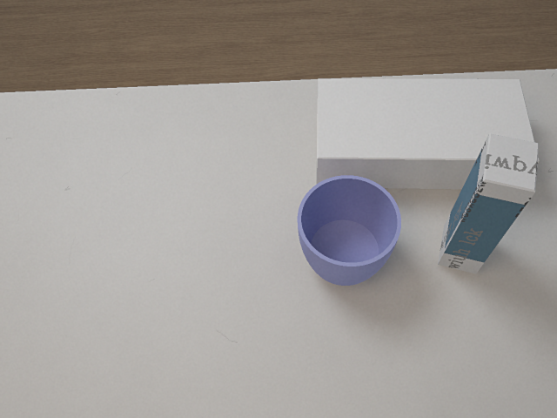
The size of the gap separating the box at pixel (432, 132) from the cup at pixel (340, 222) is 0.02m.
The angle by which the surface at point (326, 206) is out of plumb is 9°.
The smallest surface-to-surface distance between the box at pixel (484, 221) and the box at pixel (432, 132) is 0.03m.
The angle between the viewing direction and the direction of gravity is 29°.
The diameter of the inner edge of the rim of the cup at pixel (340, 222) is 0.06m.
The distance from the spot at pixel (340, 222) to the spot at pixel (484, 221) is 0.10m.
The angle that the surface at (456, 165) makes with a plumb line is 0°.
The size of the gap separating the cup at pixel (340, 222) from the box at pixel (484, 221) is 0.03m.
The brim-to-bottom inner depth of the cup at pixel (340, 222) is 0.04m.
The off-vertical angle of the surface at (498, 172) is 90°.
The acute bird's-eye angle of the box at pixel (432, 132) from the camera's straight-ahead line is 83°.
